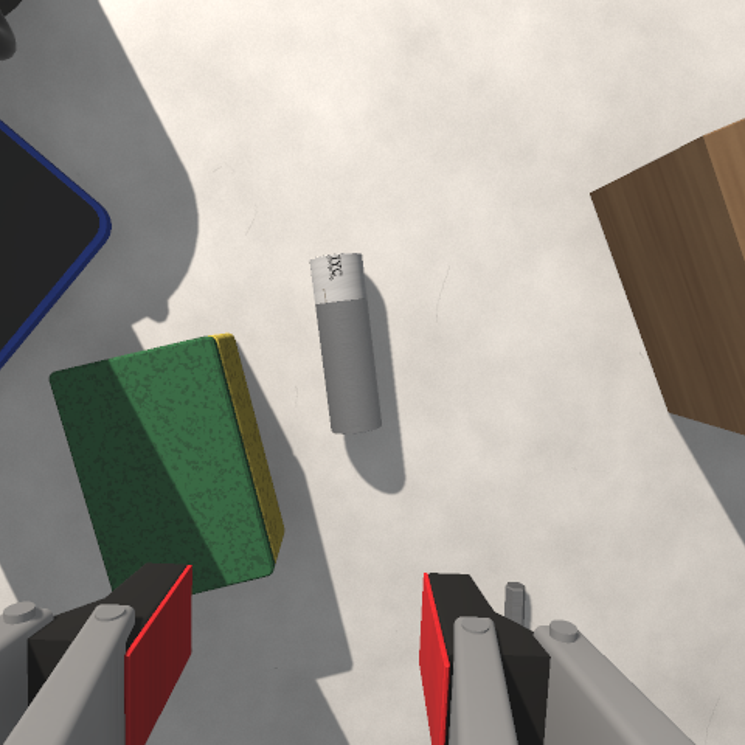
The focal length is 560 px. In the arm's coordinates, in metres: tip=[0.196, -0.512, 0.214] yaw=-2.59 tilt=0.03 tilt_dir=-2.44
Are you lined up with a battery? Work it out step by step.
Battery: pixel (346, 343)
Spot straight below the gripper: (326, 465)
Gap right in the image ≈ 0.007 m
Gap up in the image ≈ 0.053 m
Image right, in the arm's axes = (cos(yaw), sin(yaw)) = (cos(-2.59), sin(-2.59)) = (-0.852, -0.524)
Image up, in the arm's axes = (-sin(yaw), cos(yaw)) = (0.524, -0.852)
Move = gap right × image right + gap up × image up = 0.007 × (-0.852, -0.524) + 0.053 × (0.524, -0.852) = (0.022, -0.049) m
New position = tip + move = (0.196, -0.512) + (0.022, -0.049) = (0.218, -0.561) m
Length of the move = √(0.022² + (-0.049)²) = 0.054 m
Lined up (within 0.02 m)? 0.054 ≥ 0.02, so no
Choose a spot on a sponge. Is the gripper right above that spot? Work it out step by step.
Sponge: pixel (173, 461)
Spot straight below the gripper: (326, 465)
Gap right in the image ≈ -0.053 m
Gap up in the image ≈ 0.011 m
Image right, in the arm's axes = (cos(yaw), sin(yaw)) = (cos(-2.59), sin(-2.59)) = (-0.852, -0.524)
Image up, in the arm's axes = (-sin(yaw), cos(yaw)) = (0.524, -0.852)
Move = gap right × image right + gap up × image up = -0.053 × (-0.852, -0.524) + 0.011 × (0.524, -0.852) = (0.051, 0.018) m
New position = tip + move = (0.196, -0.512) + (0.051, 0.018) = (0.247, -0.494) m
Length of the move = √(0.051² + 0.018²) = 0.054 m
Lined up (within 0.02 m)? 0.054 ≥ 0.02, so no
